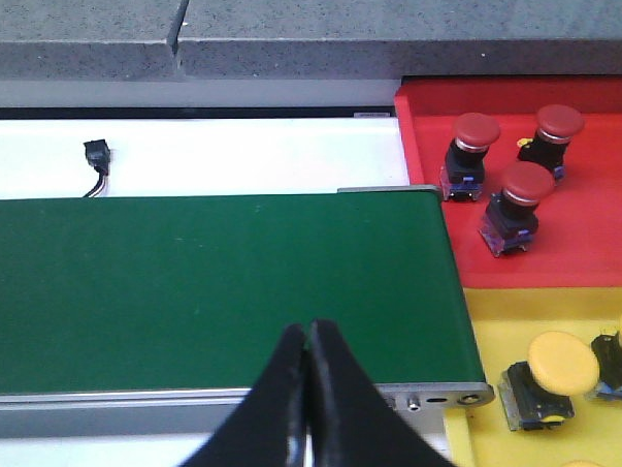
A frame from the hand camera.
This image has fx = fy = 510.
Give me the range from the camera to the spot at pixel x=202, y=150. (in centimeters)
It's roughly 51.3 centimeters from the lens.
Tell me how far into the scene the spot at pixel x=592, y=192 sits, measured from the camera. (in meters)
It's roughly 0.469 meters from the lens.
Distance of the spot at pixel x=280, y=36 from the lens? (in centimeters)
Maybe 46.7 centimeters.
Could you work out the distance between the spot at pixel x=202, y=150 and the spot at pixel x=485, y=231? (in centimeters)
~28.2 centimeters
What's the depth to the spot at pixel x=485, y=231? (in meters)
About 0.431 meters.
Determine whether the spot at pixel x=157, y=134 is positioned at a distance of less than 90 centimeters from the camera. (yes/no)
yes
